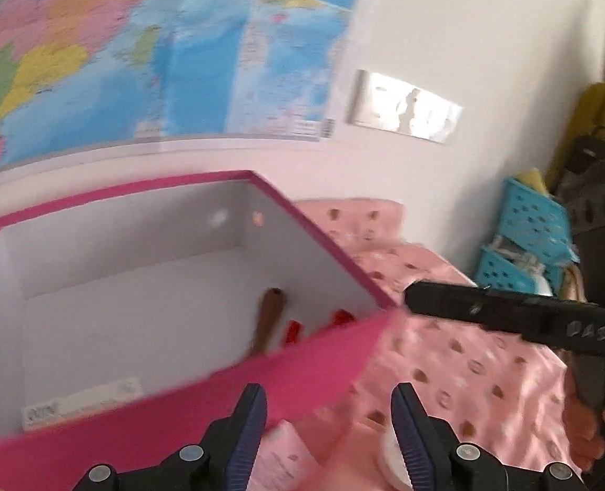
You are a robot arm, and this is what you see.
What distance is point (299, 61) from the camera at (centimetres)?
35.2 centimetres
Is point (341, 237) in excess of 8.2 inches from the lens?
Yes
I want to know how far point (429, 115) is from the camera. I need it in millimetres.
497 millimetres
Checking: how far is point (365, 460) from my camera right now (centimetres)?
19.1 centimetres
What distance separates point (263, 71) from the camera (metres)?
0.338 metres
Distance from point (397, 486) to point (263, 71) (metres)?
0.422 metres
